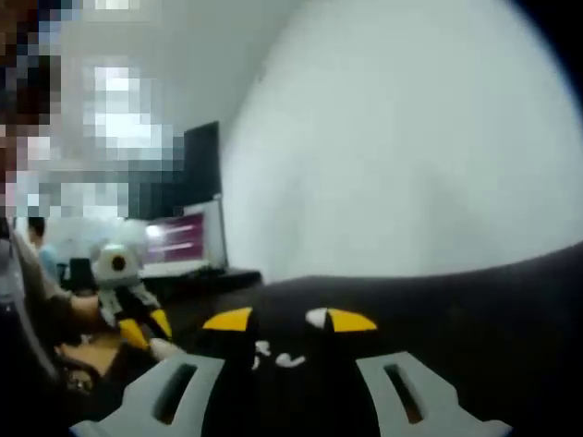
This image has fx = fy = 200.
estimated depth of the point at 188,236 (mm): 784
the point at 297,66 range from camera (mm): 846
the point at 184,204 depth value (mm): 761
